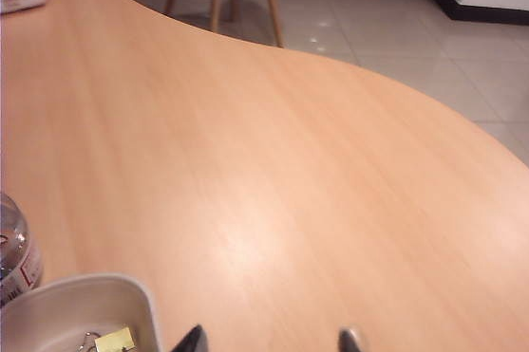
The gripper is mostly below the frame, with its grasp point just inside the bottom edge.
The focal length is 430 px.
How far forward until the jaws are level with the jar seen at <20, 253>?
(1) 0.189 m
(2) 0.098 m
1
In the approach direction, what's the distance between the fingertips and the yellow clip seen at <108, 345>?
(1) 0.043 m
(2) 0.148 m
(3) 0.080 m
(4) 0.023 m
2
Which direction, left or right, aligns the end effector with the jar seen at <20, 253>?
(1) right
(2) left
2
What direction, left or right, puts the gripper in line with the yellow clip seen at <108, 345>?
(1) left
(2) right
1
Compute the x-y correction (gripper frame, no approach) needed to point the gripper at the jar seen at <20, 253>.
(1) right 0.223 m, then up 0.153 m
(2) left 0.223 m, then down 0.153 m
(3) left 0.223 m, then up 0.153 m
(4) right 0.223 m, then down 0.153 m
2
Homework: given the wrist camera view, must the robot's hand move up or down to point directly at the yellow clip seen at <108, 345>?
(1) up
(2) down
2
